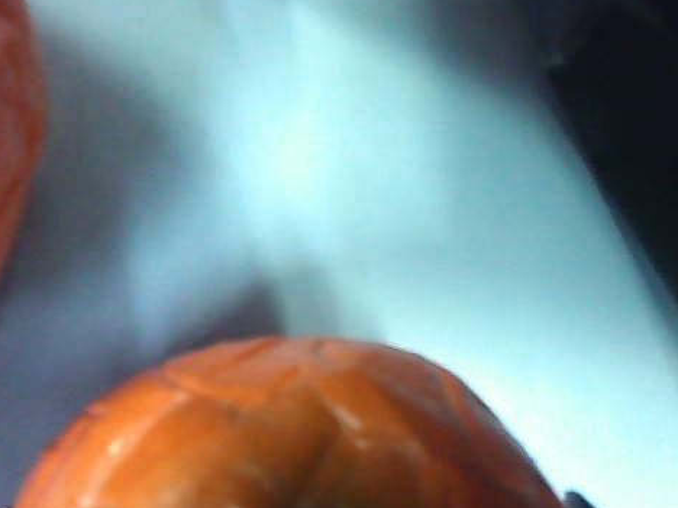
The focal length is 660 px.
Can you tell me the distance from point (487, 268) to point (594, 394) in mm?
40

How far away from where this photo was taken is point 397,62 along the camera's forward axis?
128 millimetres

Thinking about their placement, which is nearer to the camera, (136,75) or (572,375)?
(136,75)

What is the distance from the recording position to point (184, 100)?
118mm

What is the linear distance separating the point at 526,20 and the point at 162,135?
0.077 metres

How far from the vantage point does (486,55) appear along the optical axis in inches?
5.21

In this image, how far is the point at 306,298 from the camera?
4.98 inches

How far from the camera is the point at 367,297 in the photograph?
130 millimetres

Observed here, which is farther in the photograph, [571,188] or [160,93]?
[571,188]

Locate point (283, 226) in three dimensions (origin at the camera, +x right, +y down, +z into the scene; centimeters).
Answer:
(-1.0, -0.5, 12.4)

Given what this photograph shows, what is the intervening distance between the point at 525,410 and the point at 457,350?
0.022 meters

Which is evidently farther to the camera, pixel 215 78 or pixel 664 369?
pixel 664 369

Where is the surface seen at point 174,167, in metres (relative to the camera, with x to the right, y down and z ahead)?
(-0.029, -0.016, 0.118)

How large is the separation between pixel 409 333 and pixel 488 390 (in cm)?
2.2

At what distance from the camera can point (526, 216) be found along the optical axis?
0.453ft

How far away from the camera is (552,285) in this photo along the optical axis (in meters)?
0.141

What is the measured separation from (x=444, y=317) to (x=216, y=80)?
0.211ft

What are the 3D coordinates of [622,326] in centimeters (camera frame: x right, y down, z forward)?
(6.4, 1.6, 14.7)

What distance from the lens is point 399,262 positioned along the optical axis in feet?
0.430

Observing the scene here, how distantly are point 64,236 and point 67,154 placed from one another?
1.4cm

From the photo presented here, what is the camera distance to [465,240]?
0.135 metres
